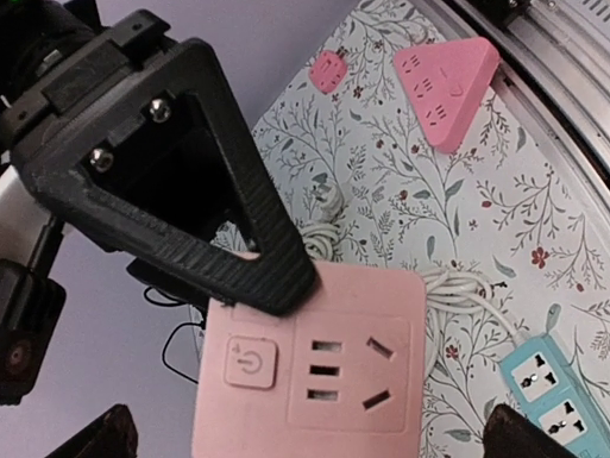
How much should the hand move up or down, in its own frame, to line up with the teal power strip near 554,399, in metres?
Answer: The gripper's vertical error to the teal power strip near 554,399, expressed in its own frame, is 0.159 meters down.
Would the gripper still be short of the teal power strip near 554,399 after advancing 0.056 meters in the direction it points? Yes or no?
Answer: yes
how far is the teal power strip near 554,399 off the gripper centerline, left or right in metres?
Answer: Relative to the jaws, the side-to-side position of the teal power strip near 554,399 is 0.204 meters right.
